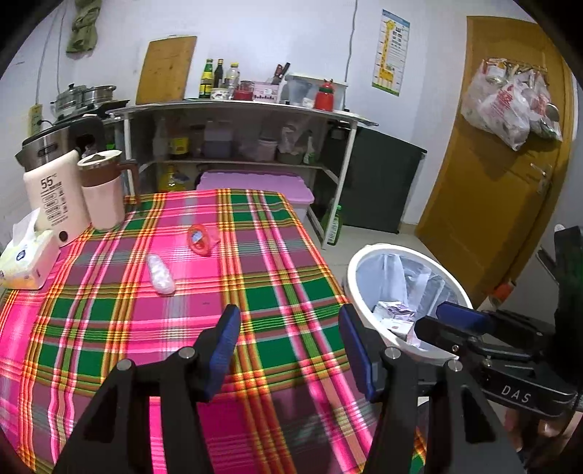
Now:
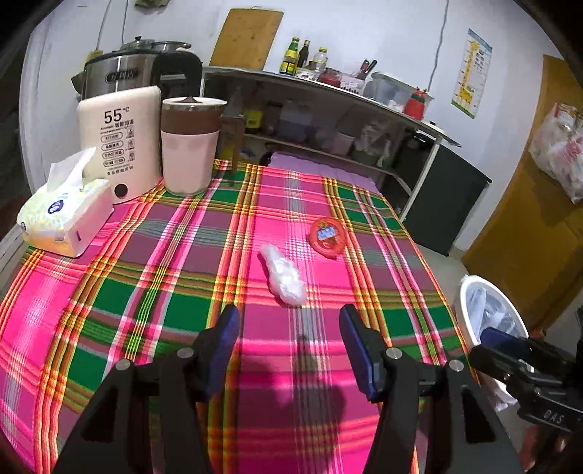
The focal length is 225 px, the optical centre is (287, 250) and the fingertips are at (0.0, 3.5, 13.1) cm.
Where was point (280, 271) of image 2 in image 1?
[153, 271]
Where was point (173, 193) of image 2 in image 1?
[99, 230]
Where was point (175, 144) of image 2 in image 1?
[91, 194]
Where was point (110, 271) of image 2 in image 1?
[60, 293]
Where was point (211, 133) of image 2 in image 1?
[113, 180]
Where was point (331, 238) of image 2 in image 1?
[200, 240]
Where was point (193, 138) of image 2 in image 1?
[102, 187]
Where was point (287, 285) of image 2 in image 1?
[156, 281]
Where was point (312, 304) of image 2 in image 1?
[182, 292]
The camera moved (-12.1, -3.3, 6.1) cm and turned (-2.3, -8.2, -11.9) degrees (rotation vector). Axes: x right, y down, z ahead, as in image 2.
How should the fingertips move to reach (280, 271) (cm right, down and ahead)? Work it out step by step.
Same point in image 1: (153, 271)
Lens distortion: too large to triangulate
Depth by eye ≈ 19.6 cm
Right of the camera = (x − centre x) × depth ÷ focal length = (280 − 287) × 19.6 ÷ 225 = -0.6 cm
Down from the camera = (y − centre y) × depth ÷ focal length = (271 − 250) × 19.6 ÷ 225 = 1.8 cm
Offset = (right, down, depth) − fingertips = (-0.6, 1.8, 19.6) − (0.0, 3.5, 13.1) = (-0.6, -1.7, 6.5) cm
If I closed now, would that point be between the fingertips? no
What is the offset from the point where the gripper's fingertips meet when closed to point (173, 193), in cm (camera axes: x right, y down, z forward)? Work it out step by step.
Same point in image 1: (99, 230)
Lens distortion: too large to triangulate
Depth by eye ≈ 28.7 cm
Right of the camera ≈ -16.5 cm
Down from the camera ≈ -8.3 cm
Offset = (right, down, depth) − fingertips = (-16.5, -8.3, 28.7) − (0.0, 3.5, 13.1) = (-16.5, -11.8, 15.6) cm
If I closed now, would that point be between the fingertips? no
